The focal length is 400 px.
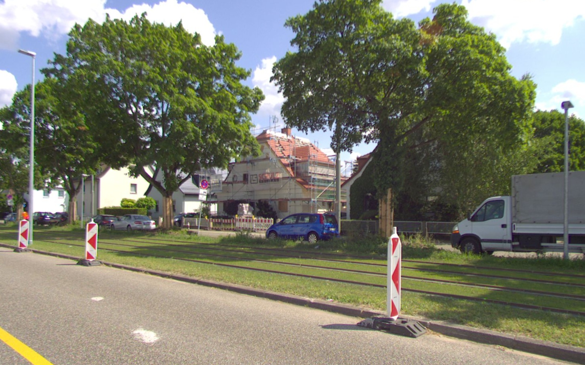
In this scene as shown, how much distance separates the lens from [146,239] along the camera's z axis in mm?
23924

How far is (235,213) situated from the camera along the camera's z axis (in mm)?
39683

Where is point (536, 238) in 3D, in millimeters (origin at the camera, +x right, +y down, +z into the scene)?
(7758, 1730, 12644)

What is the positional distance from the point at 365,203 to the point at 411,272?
2295cm

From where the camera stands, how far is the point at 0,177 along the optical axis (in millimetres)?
49881

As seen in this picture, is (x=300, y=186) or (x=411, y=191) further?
(x=300, y=186)

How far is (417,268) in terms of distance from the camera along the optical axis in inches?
419

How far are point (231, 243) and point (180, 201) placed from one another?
106 ft

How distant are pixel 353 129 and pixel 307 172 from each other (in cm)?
1481

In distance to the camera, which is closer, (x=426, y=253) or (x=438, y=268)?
(x=438, y=268)

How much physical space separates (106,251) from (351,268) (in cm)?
1043

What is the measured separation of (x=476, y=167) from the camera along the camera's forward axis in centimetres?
2247

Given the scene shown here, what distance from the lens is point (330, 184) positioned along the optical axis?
135 ft

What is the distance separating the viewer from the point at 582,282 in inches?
344

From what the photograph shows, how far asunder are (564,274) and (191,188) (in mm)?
46400

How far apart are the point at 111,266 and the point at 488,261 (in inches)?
433

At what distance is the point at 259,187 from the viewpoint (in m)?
39.7

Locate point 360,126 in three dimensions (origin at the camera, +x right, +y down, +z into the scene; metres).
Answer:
(3.68, -2.94, 21.68)

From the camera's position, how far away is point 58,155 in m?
41.2

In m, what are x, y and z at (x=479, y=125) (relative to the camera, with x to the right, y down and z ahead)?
(6.59, -1.93, 14.16)

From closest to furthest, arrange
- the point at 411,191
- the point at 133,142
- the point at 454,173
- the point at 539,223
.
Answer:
the point at 539,223
the point at 454,173
the point at 411,191
the point at 133,142

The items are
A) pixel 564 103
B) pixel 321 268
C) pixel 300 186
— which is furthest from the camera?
pixel 300 186
